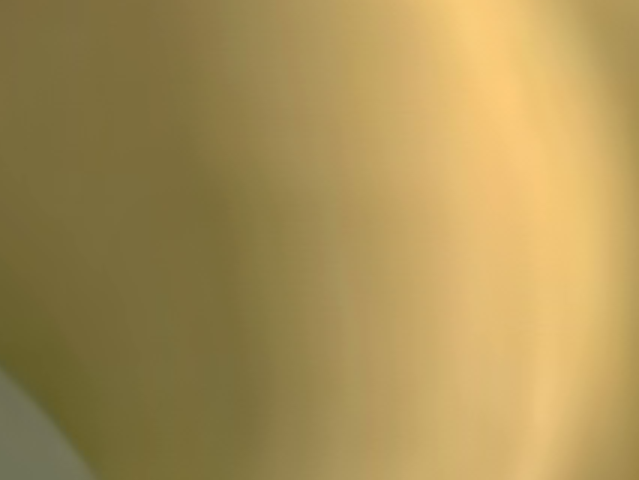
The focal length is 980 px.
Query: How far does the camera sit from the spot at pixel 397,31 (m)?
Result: 0.12 metres.
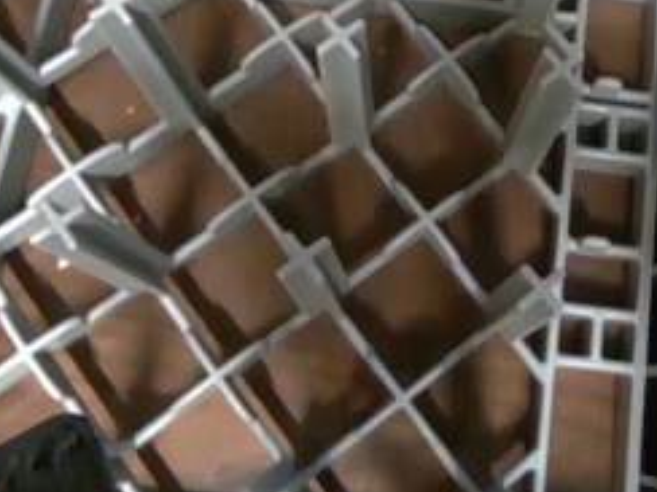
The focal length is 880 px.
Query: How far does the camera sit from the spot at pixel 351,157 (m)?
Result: 0.29 metres.
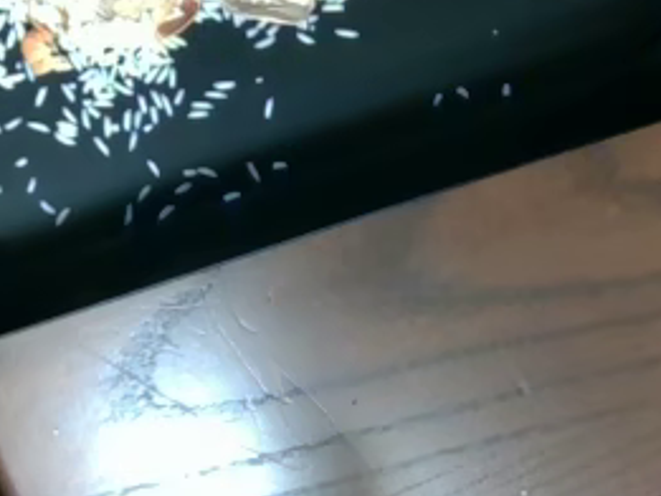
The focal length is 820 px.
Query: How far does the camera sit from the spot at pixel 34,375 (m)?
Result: 0.28 metres.
